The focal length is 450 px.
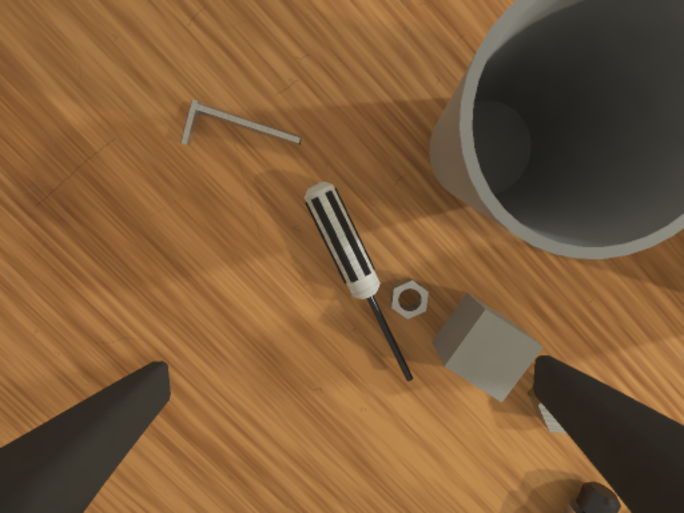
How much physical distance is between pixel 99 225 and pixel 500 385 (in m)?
0.197

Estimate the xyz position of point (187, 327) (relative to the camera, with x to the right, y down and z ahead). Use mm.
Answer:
(-76, 35, 223)

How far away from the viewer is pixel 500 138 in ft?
0.664

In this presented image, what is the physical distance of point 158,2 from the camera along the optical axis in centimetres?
20.0

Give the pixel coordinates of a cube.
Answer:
[485, 348]

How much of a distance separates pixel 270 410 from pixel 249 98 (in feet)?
0.497

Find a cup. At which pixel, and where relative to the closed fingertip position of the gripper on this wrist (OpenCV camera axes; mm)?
[572,126], offset (84, -85, 37)

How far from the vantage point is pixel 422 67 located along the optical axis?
202mm

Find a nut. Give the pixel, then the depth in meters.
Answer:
(417, 306), 0.213 meters

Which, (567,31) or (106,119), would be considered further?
(106,119)

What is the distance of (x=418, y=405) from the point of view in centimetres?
22.7

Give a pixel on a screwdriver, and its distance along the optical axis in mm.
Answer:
(349,254), 201 mm

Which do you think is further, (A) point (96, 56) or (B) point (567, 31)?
(A) point (96, 56)

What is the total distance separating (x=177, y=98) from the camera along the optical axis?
206mm

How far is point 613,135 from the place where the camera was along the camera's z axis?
14.9cm

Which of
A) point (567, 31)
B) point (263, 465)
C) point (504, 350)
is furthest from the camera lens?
point (263, 465)

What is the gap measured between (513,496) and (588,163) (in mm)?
173

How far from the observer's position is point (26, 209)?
0.705ft

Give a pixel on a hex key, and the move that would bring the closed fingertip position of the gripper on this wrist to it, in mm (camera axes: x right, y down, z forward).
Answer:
(234,120), offset (-51, -96, 69)

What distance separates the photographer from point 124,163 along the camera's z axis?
8.30 inches

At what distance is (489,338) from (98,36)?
216 millimetres

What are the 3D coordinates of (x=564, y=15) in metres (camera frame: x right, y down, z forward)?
(0.060, -0.065, 0.122)
